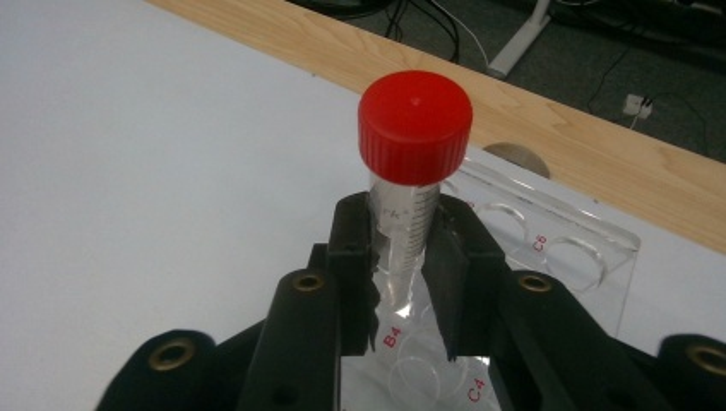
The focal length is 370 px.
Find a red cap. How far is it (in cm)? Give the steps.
Position in the image: (415, 108)
Endpoints: (415, 71), (415, 184)
Size in the image = 184 - 71 = 113 px
Real size ≈ 1.8 cm
Depth = focal length · real size / size in the image = 370 · 1.8 / 113 = 5.9 cm
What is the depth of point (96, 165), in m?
0.22
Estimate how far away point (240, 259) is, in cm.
18.9
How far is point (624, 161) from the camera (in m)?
0.25
